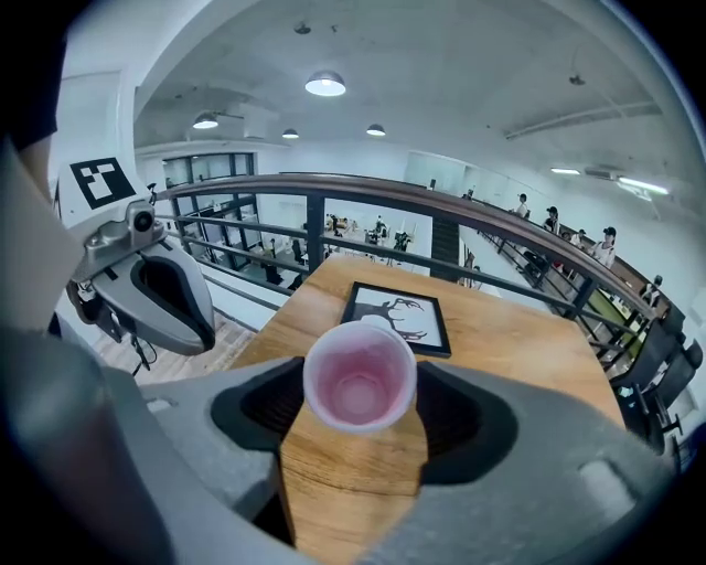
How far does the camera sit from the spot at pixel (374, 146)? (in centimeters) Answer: Looks like 429.9 cm.
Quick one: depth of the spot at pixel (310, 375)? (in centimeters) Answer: Estimated at 8.6 cm.
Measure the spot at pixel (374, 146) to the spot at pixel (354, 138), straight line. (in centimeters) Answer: Best guess: 65.0 cm.
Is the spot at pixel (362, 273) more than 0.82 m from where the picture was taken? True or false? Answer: false
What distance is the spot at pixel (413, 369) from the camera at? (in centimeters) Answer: The spot at pixel (413, 369) sits about 9.2 cm away.
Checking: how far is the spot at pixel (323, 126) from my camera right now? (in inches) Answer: It's roughly 154.0 in from the lens.
